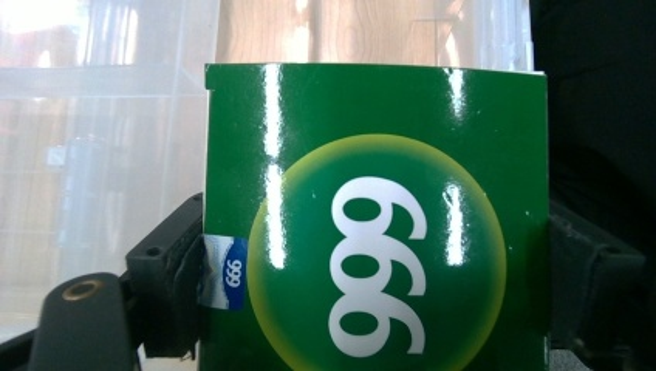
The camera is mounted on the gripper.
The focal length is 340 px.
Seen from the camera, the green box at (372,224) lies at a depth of 0.073 m.
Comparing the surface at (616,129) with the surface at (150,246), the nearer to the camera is the surface at (150,246).
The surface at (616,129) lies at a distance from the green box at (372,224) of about 0.259 m.
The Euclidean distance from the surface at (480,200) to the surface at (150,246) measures 0.070 m.
